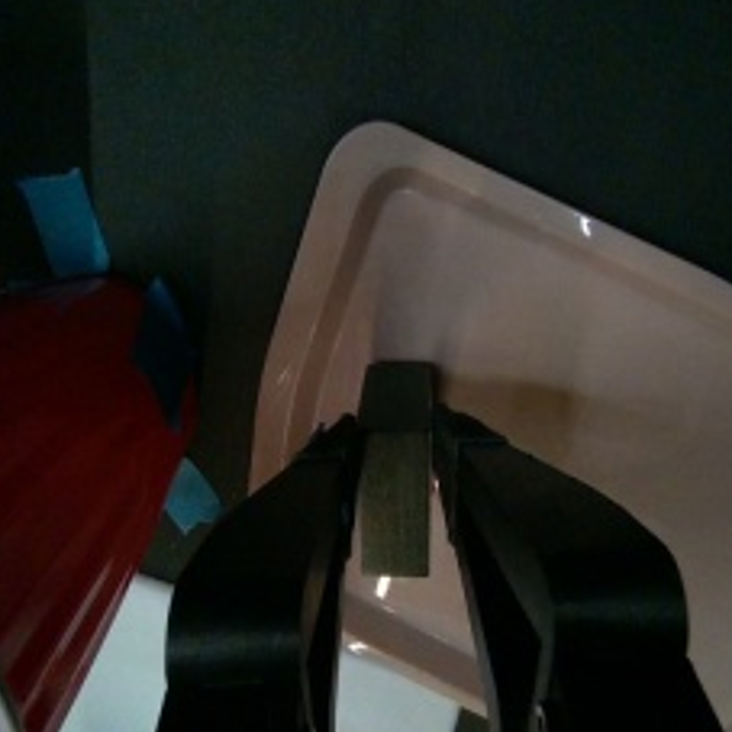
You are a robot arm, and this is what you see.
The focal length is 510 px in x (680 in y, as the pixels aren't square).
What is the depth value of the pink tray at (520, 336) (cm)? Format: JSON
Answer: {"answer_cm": 15.7}
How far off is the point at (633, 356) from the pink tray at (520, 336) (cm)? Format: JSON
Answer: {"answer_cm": 3.4}
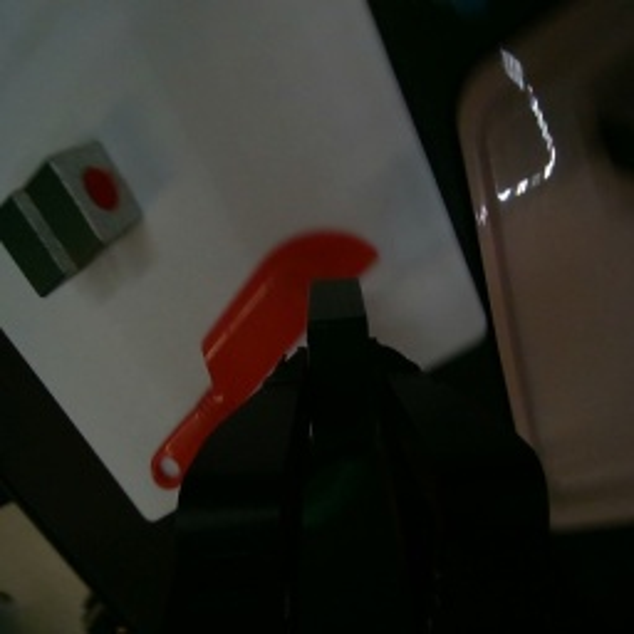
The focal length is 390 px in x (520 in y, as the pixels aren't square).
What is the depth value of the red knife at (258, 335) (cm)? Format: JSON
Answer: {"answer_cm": 22.3}
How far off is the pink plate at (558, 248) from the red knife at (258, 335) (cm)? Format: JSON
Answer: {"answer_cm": 15.8}
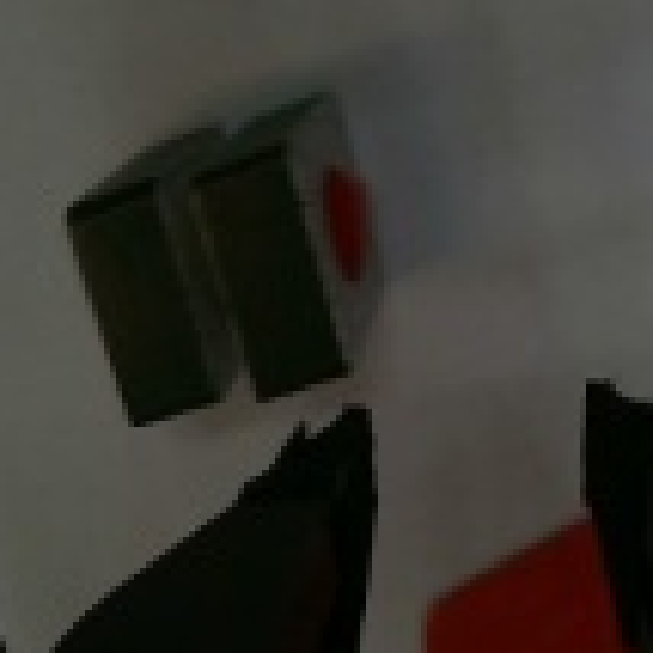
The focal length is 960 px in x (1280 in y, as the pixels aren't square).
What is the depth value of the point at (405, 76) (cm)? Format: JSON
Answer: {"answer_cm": 20.1}
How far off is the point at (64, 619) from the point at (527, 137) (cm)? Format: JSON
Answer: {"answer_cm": 15.9}
